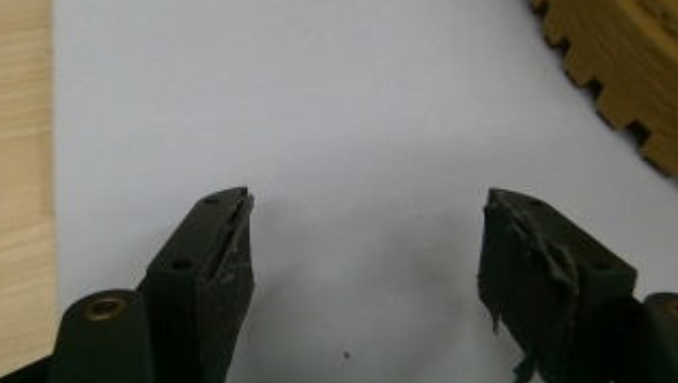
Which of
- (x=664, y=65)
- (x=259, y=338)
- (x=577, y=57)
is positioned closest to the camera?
(x=259, y=338)

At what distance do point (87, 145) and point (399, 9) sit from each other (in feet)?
0.376

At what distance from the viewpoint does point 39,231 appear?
0.128 metres

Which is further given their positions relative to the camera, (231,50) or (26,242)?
(231,50)

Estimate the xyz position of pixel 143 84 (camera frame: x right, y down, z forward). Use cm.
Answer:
(-6.3, -3.4, 14.9)

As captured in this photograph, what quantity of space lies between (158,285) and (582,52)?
0.479 feet

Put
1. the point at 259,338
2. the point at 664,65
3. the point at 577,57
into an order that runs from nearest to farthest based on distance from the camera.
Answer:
1. the point at 259,338
2. the point at 664,65
3. the point at 577,57

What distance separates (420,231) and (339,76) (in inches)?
2.33

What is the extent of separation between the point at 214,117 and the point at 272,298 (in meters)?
0.061

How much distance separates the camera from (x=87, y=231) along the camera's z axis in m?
0.124

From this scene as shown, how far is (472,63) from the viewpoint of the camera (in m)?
0.159

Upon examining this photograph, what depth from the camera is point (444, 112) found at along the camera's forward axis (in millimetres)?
148

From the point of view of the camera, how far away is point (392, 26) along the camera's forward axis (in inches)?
6.54

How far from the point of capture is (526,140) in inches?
5.69

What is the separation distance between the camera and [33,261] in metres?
0.124

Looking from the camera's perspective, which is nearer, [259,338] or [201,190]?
[259,338]

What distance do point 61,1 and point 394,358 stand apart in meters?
0.167

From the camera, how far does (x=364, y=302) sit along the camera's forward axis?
119 millimetres

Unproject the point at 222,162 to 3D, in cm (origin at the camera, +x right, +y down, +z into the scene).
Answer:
(-3.4, -0.8, 13.7)

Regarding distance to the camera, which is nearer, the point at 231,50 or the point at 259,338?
the point at 259,338

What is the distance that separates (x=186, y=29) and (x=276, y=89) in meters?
0.042

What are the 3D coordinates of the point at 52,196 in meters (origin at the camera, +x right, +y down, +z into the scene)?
(-0.083, 0.002, 0.133)

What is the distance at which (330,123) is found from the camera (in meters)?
0.145
